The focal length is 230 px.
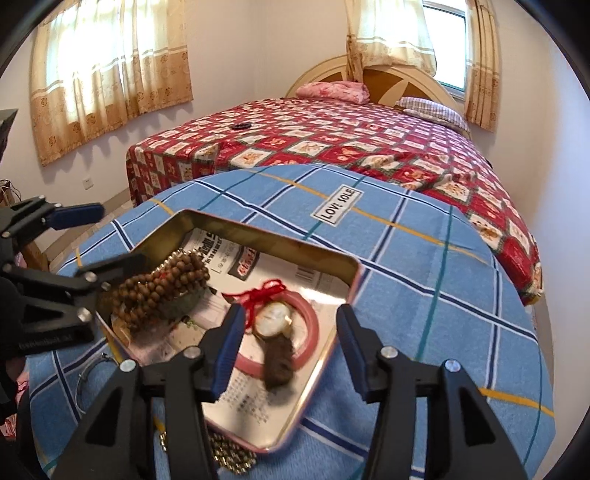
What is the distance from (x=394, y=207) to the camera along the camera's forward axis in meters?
0.289

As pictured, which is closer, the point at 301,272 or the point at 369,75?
the point at 301,272

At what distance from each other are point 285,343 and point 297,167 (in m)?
0.314

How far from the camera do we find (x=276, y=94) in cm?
218.9

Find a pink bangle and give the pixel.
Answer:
[310, 325]

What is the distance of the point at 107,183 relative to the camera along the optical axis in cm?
140.8

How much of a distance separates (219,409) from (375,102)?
7.850ft

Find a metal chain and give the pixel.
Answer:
(229, 456)

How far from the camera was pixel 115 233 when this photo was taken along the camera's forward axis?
0.856 feet

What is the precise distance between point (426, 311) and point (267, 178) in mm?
293

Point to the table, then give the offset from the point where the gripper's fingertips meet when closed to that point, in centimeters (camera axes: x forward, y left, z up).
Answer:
(424,266), offset (8.3, -14.7, 2.1)

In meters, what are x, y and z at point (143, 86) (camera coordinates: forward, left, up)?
(1.172, 1.165, 1.338)

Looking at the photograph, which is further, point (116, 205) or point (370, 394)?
point (116, 205)

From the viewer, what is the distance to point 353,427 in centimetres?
11.4

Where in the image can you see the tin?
(294, 411)

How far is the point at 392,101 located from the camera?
1615 millimetres

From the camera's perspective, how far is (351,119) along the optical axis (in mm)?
906

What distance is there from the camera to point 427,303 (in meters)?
0.181

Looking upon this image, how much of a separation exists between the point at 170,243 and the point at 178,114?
7.113 feet

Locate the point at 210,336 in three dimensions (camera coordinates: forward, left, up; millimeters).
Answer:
(85, 32, -35)

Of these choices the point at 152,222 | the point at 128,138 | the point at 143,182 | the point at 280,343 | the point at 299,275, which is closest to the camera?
the point at 280,343
